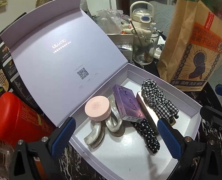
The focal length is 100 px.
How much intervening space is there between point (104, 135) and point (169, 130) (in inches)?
6.07

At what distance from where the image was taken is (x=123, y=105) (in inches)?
6.98

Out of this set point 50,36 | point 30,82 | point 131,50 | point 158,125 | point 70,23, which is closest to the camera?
point 158,125

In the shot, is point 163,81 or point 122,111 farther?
point 163,81

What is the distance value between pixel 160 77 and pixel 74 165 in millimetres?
327

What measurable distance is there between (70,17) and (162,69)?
292 mm

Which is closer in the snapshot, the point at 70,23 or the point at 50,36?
the point at 50,36

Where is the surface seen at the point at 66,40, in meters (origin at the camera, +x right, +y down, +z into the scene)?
(-0.100, -0.110, 0.184)

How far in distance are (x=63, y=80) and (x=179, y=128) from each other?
0.908ft

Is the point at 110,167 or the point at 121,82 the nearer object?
the point at 110,167

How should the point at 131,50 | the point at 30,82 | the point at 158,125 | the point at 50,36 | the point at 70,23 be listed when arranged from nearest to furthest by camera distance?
1. the point at 158,125
2. the point at 30,82
3. the point at 50,36
4. the point at 70,23
5. the point at 131,50

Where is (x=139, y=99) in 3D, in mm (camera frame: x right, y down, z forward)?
(62, 21, 210)

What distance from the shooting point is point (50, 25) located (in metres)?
0.17

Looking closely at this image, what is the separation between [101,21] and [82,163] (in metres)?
0.39

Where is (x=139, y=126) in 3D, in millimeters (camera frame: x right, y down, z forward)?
(57, 75, 189)

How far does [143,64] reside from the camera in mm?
316

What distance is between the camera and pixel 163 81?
202mm

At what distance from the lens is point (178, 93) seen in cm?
18.7

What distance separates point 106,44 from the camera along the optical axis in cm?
22.2

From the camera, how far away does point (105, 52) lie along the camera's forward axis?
21.9 cm

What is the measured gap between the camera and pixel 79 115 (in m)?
0.20

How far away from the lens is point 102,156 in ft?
0.57

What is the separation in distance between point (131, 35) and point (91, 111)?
0.23 m
